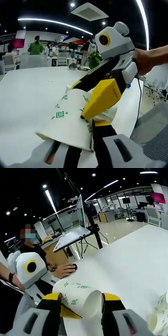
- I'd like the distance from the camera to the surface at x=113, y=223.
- 3.78 m
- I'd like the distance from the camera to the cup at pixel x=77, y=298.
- 0.09 m
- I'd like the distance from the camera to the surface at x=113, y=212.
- 4.15 m
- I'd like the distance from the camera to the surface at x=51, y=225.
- 5.16 m
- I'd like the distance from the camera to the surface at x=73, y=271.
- 0.42 m
